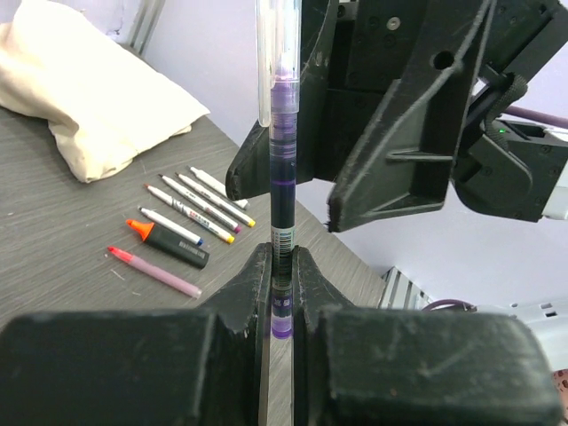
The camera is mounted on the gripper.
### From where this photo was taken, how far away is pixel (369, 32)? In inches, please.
Approximately 6.6in

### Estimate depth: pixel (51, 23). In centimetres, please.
Approximately 49.1cm

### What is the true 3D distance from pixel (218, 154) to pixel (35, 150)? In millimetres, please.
Approximately 280mm

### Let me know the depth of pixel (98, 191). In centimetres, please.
Approximately 40.1cm

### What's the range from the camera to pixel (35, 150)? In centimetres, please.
Approximately 38.8cm

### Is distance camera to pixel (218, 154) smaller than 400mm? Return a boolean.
False

